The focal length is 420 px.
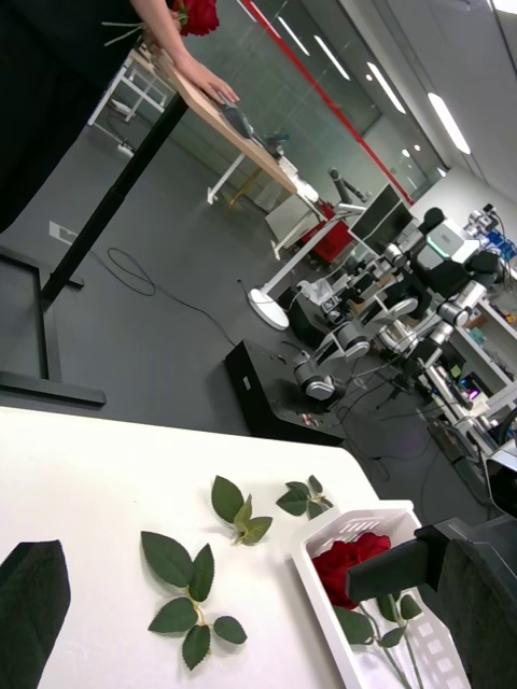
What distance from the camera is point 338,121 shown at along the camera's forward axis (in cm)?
573.2

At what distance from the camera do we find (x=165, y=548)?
0.477 m

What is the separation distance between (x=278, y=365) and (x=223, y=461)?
199.7 centimetres

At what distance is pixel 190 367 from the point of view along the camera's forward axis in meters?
2.327

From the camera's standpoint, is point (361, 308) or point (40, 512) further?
point (361, 308)

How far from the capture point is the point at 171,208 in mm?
4014

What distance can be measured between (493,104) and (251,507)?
5.164m

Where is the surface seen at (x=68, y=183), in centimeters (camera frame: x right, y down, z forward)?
(-126.9, -109.2, 283.5)

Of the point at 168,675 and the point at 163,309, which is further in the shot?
the point at 163,309

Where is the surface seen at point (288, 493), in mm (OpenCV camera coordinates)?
(56, 260, 735)

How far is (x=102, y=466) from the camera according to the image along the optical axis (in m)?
0.509

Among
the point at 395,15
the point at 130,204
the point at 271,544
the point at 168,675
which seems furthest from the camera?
the point at 395,15

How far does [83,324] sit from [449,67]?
15.276 feet

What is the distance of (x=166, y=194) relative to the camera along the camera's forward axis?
4.204 m

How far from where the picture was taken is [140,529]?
48.6 cm

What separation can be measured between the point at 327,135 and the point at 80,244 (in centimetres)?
512.2

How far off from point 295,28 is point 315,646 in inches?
252.62

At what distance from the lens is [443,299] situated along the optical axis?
2.261m

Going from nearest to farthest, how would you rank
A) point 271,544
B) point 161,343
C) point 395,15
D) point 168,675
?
point 168,675, point 271,544, point 161,343, point 395,15

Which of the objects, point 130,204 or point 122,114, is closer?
point 130,204

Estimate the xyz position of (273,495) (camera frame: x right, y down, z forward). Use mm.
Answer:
(28, 254, 709)

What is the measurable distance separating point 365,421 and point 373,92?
4568mm

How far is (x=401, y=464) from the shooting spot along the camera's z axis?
138.24 inches
